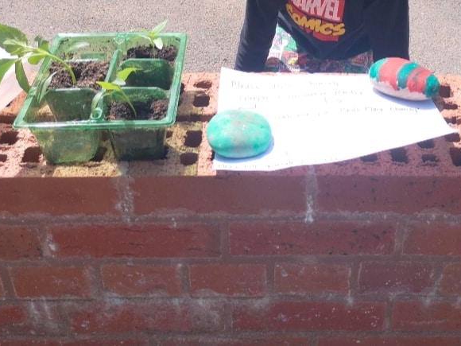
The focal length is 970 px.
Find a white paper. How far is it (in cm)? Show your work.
Position in the image: (324, 118)
Endpoints: (218, 110), (455, 129)
Span in the image = sqrt((455 - 218)^2 + (129 - 110)^2) = 238 px
Real span ≈ 29.1 cm
Distance = focal length * real span / span in the image = 970 * 29.1 / 238 = 118.6 cm
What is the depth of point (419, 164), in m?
1.150
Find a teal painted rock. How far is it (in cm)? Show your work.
Position in the image: (238, 134)
Endpoints: (206, 132), (270, 135)
Span in the image = sqrt((270 - 206)^2 + (135 - 132)^2) = 64 px
Real span ≈ 7.4 cm
Distance = focal length * real span / span in the image = 970 * 7.4 / 64 = 112.2 cm
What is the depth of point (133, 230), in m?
1.174
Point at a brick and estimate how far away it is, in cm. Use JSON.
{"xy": [29, 196], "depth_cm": 113.4}
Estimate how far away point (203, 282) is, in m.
1.234
